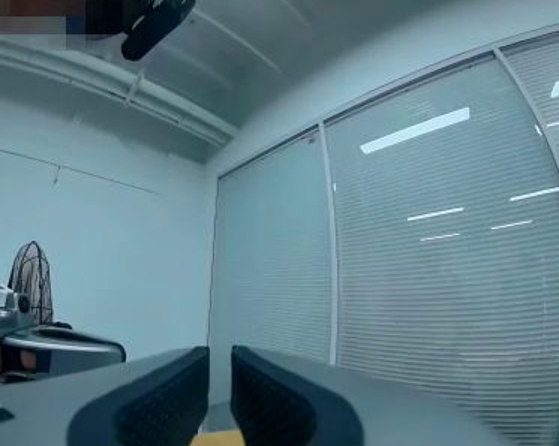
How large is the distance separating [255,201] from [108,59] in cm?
181.5

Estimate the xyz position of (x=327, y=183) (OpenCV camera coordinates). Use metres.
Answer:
(0.281, -0.228, 1.341)

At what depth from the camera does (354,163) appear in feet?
4.178

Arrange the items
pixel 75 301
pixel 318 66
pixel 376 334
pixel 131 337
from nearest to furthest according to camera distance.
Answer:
pixel 376 334
pixel 75 301
pixel 131 337
pixel 318 66

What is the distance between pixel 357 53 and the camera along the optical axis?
1381mm

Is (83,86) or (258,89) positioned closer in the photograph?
(83,86)

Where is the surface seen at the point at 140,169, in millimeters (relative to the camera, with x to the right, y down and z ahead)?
(-1249, -508, 1782)

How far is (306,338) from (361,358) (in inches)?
12.68

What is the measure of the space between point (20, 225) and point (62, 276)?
50.8 centimetres

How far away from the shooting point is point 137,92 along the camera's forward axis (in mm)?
1439

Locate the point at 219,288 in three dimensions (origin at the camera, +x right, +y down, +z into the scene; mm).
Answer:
(-474, 536, 1756)

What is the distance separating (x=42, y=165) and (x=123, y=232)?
889 mm

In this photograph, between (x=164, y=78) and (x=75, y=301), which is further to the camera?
(x=164, y=78)

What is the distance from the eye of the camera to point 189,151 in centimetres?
224.2

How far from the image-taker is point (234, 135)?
2073 millimetres

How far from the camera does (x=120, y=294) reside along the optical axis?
1.412m

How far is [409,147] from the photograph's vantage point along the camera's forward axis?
1.094m

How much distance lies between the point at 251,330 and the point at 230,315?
242mm

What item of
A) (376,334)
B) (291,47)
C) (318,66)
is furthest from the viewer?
(291,47)

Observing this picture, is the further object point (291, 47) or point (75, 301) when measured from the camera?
point (291, 47)

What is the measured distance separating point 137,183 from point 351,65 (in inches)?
76.09

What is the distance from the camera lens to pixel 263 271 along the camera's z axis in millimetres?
1517

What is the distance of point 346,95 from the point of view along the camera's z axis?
1.387m
